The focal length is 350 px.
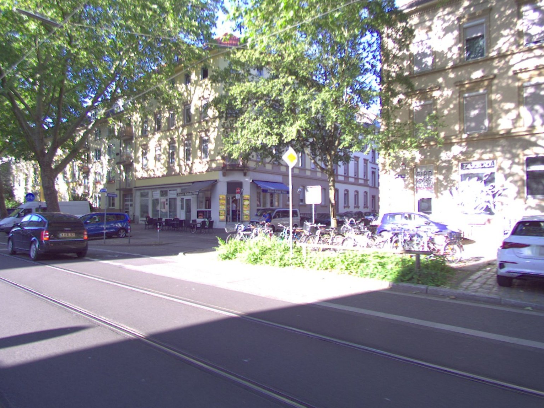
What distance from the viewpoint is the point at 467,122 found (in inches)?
741

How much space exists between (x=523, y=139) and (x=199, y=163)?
22515 mm

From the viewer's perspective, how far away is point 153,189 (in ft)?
116

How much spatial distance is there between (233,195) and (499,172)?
18735 mm

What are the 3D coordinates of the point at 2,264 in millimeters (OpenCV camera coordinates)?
(-7754, 1700, 9612)

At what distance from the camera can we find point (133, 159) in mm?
37747

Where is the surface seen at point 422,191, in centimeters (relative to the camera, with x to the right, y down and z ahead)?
(822, -65, 2029)

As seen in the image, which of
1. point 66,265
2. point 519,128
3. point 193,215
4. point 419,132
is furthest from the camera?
point 193,215

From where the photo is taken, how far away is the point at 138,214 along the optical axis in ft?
121

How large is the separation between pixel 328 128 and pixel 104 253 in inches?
602

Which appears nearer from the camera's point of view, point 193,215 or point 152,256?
point 152,256

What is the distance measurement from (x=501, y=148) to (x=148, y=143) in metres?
30.0

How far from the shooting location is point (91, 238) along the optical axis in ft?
36.4

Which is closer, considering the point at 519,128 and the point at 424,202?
the point at 519,128

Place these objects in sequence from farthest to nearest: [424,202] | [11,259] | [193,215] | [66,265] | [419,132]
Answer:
[193,215] > [424,202] > [419,132] > [11,259] > [66,265]

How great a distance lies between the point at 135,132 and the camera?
37521mm

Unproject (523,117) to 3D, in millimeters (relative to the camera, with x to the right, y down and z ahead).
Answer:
(11530, -3909, 17369)

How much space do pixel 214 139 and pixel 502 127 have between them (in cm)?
1998

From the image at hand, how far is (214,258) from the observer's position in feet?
39.2

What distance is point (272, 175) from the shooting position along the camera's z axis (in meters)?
32.5

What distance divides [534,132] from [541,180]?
2.12 meters

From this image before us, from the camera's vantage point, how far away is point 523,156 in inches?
680
